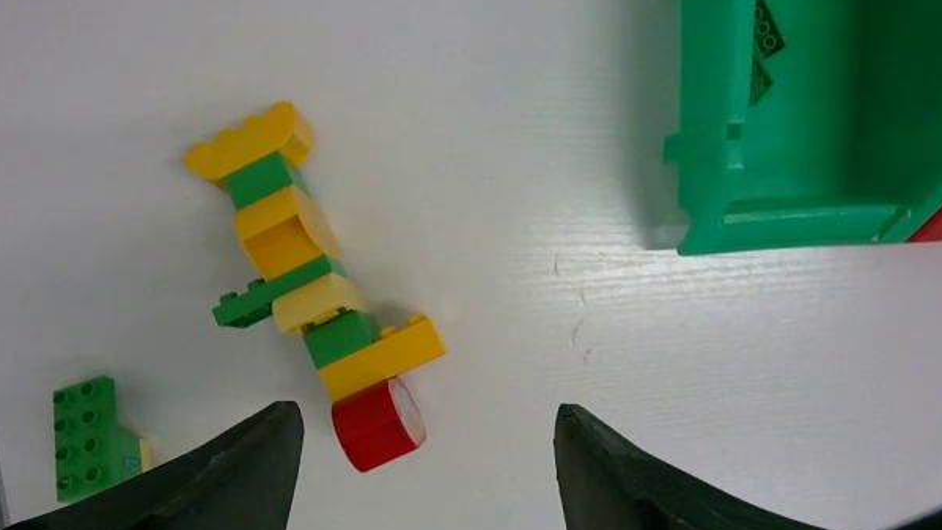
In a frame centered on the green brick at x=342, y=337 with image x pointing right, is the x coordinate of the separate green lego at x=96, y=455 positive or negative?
negative
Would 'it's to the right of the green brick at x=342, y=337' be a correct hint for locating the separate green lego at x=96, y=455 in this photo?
no
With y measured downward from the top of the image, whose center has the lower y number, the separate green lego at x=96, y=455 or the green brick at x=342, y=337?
the green brick
